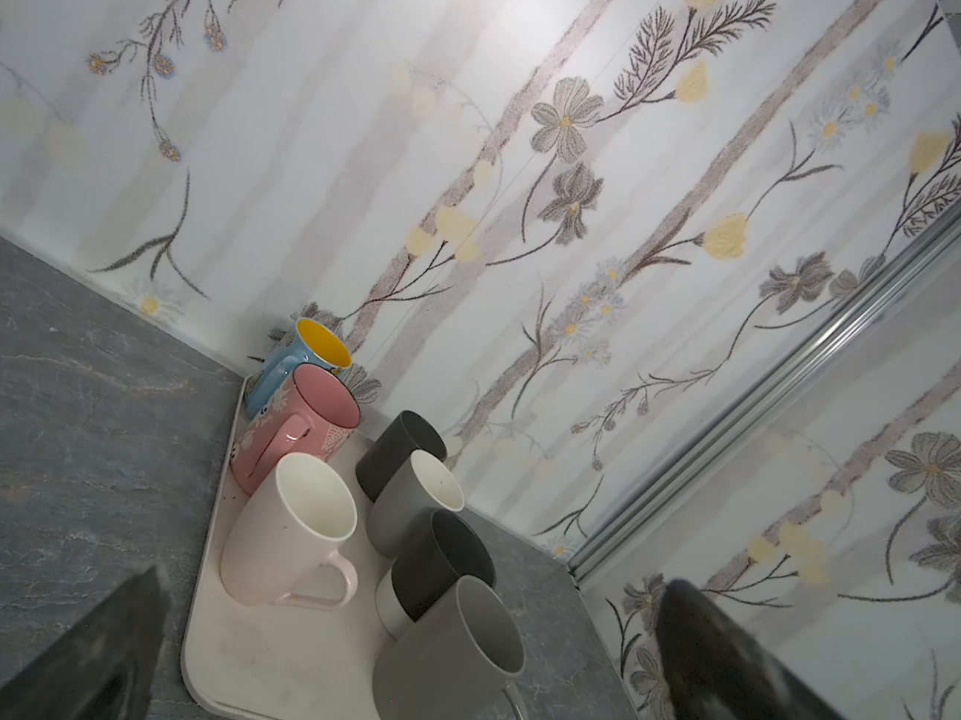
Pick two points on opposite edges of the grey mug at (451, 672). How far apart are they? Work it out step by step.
True span ≈ 12.9 cm
Endpoints: (373, 677), (522, 668)
Span in pixels = √((522 - 373)² + (677 - 668)²) = 149 px
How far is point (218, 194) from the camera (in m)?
0.602
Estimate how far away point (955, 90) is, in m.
0.724
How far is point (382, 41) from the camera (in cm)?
56.9
